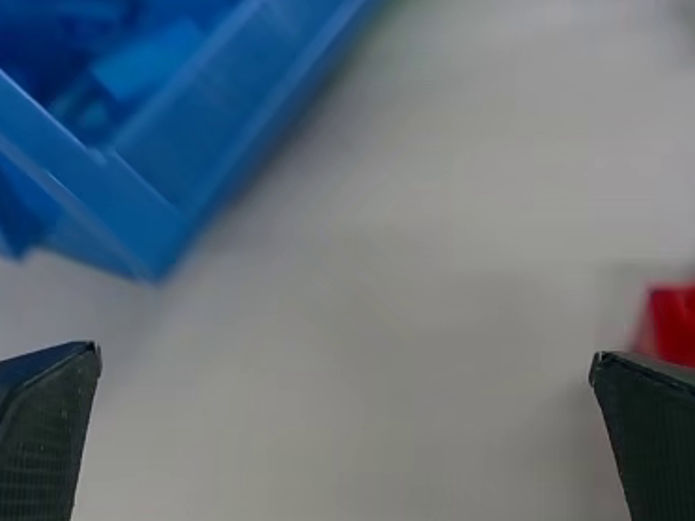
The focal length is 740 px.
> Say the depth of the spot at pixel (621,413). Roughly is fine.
10 centimetres.
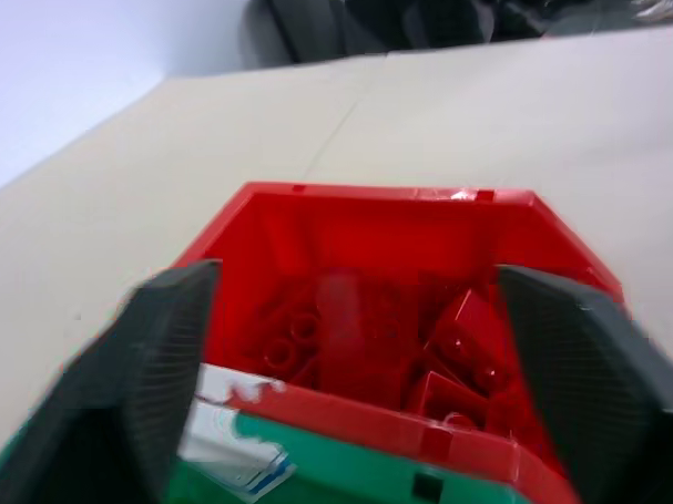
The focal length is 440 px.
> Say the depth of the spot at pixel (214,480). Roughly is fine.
13 centimetres.
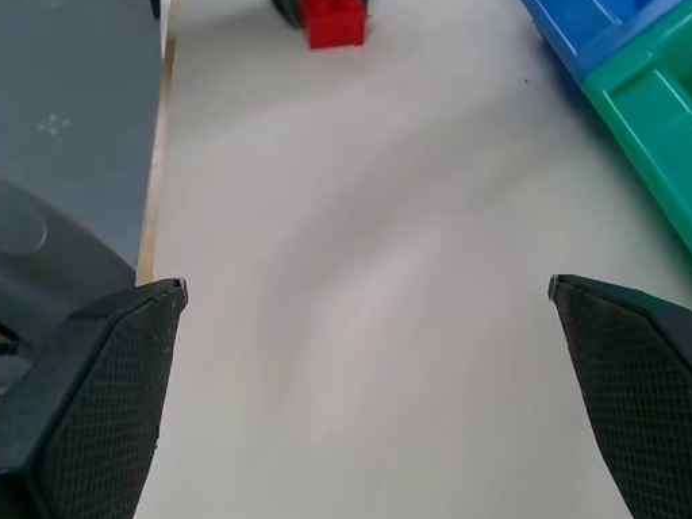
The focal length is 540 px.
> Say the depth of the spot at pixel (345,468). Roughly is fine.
16 centimetres.
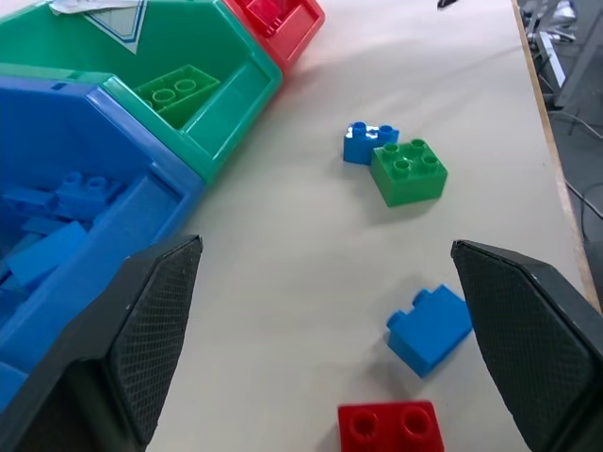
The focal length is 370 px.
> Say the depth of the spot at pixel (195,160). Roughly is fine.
19 centimetres.
